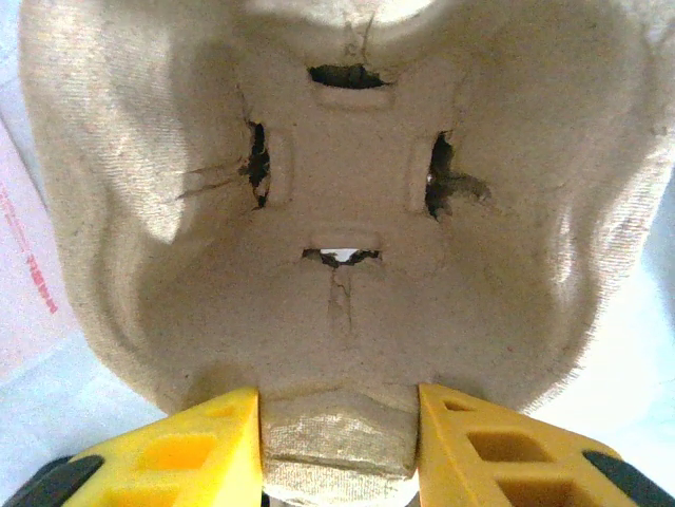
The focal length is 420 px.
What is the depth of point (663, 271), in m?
0.161
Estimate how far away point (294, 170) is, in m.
0.107
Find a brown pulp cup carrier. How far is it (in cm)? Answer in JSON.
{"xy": [338, 211], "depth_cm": 11.1}
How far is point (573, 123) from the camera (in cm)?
7.2
